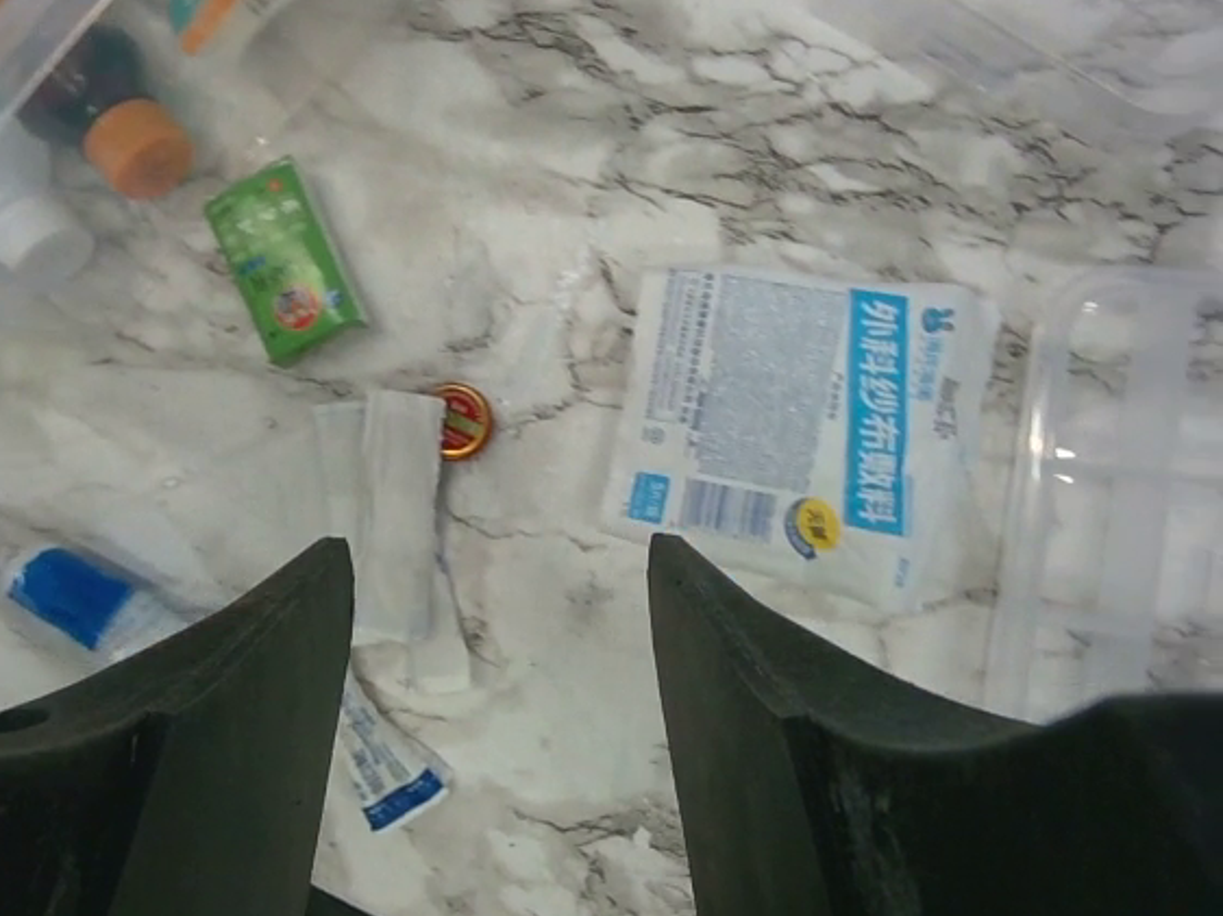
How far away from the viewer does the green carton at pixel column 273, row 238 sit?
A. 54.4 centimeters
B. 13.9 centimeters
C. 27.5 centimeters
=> C
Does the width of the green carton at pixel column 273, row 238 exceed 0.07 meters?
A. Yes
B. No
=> B
